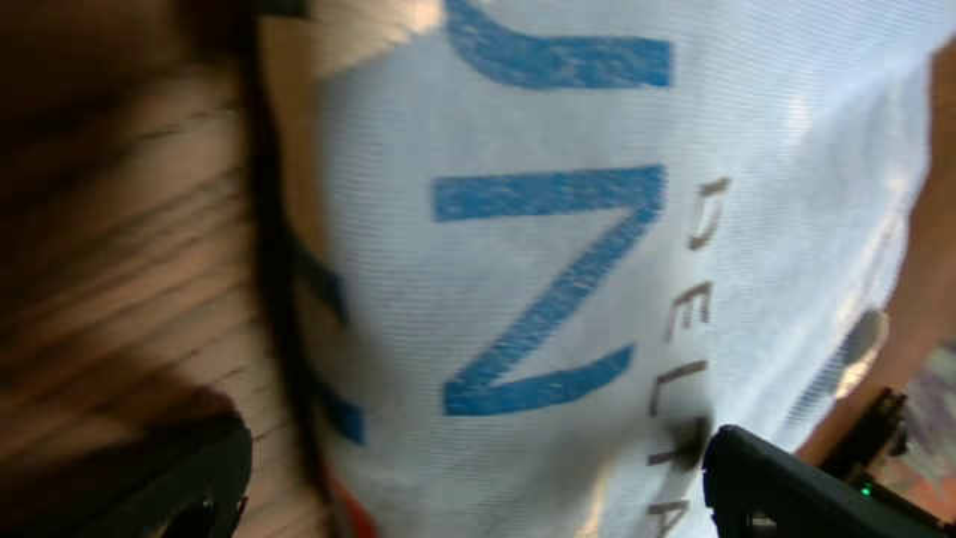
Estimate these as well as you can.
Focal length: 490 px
Does reaching the lettered cloth at column 598, row 223 mean moving the hand left or right? Use a full sentence. -> Compared with the jaws, the lettered cloth at column 598, row 223 is off to the right.
Measure how far the lettered cloth at column 598, row 223 sits above or below the gripper's centerline in the wrist view. [cm] Use a full sentence. -> Relative to where the jaws point in the wrist view, the lettered cloth at column 598, row 223 is 5.1cm up.
